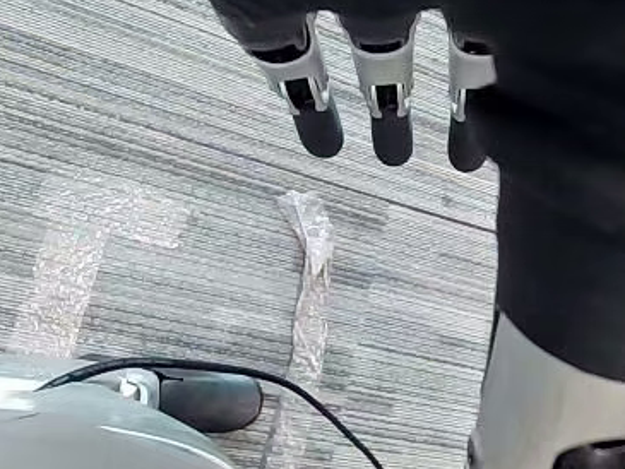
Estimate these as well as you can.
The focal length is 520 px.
Operator: How far from the camera would you say the surface at (403, 243) is? Round it.
Robot: 26in
Operator: How far from the camera would you say the surface at (471, 192) is? Round it.
Robot: 27in
Operator: How far from the camera would you say the surface at (458, 290) is? Round it.
Robot: 26in
Operator: How far from the camera would you say the surface at (439, 464) is? Round it.
Robot: 25in
Operator: How far from the camera would you say the surface at (386, 305) is? Round it.
Robot: 25in
Operator: How far from the camera would you say the surface at (55, 418) is? Round it.
Robot: 6in
Operator: How far back from the lens is the surface at (209, 259)? Round it.
Robot: 25in
